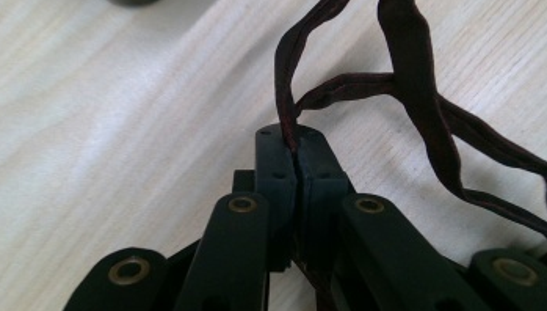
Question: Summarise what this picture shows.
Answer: A black gripper with brass-coloured rings at its joints closes on a dark, reddish-brown strap that loops over a light wood-grain surface.

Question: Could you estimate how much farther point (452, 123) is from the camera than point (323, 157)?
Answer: 0.029 m

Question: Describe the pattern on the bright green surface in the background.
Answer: It's pale wood with grain, not green.

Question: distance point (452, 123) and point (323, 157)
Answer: 0.058 m

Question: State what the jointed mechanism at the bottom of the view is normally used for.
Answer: Gripping and holding objects

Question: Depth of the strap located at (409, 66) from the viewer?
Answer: 0.094 m

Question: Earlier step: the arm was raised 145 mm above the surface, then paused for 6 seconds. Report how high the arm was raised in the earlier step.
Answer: 145 mm

